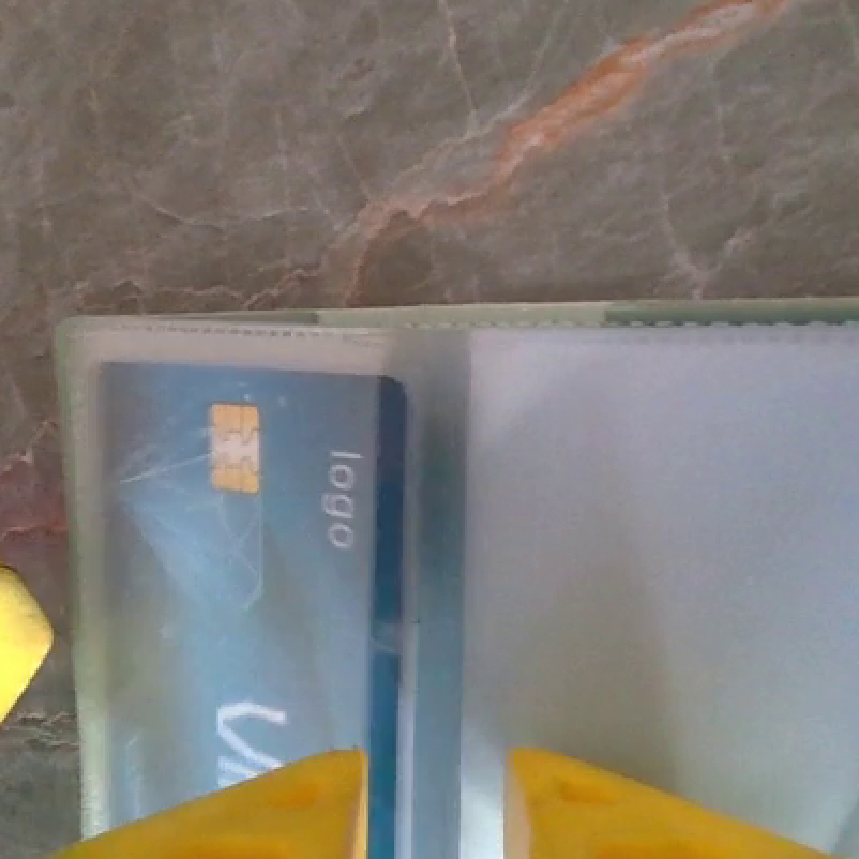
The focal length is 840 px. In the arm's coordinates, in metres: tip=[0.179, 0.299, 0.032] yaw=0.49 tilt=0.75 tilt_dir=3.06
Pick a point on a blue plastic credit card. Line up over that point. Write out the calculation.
Blue plastic credit card: pixel (253, 476)
Where the gripper would land: (497, 757)
Gap right in the picture ≈ -0.039 m
Gap up in the picture ≈ 0.033 m
Picture right, in the arm's axes = (cos(yaw), sin(yaw)) = (cos(0.49), sin(0.49)) = (0.882, 0.471)
Picture up, in the arm's axes = (-sin(yaw), cos(yaw)) = (-0.471, 0.882)
Move = gap right × picture right + gap up × picture up = -0.039 × (0.882, 0.471) + 0.033 × (-0.471, 0.882) = (-0.050, 0.011) m
New position = tip + move = (0.179, 0.299) + (-0.050, 0.011) = (0.129, 0.310) m
Length of the move = √((-0.050)² + 0.011²) = 0.051 m
Lined up before moving (within 0.02 m)? 0.051 ≥ 0.02, so no
